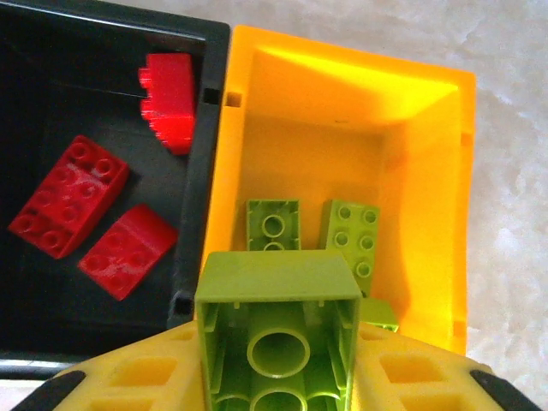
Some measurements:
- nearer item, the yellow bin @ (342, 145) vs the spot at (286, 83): spot at (286, 83)
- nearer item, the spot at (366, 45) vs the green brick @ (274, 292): green brick @ (274, 292)
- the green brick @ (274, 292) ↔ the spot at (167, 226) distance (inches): 6
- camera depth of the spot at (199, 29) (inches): 6
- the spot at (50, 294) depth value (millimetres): 198
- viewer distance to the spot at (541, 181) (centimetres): 25
